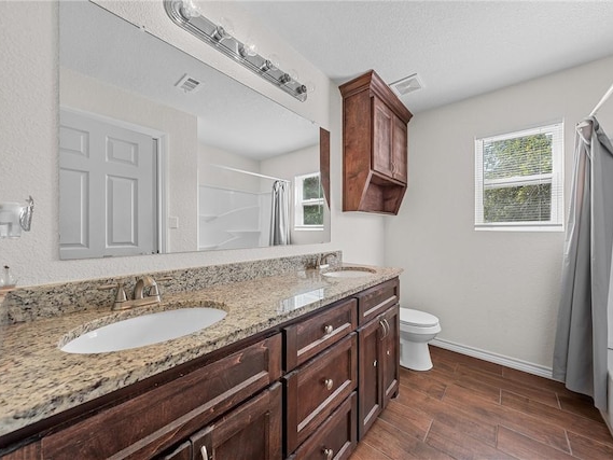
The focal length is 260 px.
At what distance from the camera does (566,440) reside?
4.64ft

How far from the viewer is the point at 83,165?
3.20 ft

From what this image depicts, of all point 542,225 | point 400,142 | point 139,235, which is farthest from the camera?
point 400,142

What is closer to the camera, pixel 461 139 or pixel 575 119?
pixel 575 119

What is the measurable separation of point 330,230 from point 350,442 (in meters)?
1.34

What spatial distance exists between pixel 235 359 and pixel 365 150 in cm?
181

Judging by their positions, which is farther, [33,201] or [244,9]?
[244,9]

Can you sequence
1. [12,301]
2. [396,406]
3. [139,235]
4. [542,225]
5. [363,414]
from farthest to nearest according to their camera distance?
[542,225], [396,406], [363,414], [139,235], [12,301]

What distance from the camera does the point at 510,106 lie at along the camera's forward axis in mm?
2180

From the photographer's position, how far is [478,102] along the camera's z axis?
7.65 ft

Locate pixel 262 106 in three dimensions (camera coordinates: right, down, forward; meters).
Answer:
(-0.27, -0.76, 1.59)

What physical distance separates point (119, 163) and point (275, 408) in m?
1.10

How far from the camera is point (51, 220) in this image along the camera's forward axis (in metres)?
0.92

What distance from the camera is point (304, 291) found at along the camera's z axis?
1.23 m

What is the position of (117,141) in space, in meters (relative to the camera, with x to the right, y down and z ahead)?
(-0.75, -0.35, 1.05)

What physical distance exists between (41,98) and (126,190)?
0.37 meters

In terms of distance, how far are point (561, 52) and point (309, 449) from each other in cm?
286

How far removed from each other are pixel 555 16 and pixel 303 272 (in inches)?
85.2

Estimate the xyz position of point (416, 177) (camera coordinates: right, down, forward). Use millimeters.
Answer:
(1168, -559, 2698)

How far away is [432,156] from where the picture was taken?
8.51ft

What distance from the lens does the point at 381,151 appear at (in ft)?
7.23

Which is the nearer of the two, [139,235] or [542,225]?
[139,235]

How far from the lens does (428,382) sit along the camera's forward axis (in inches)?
78.0
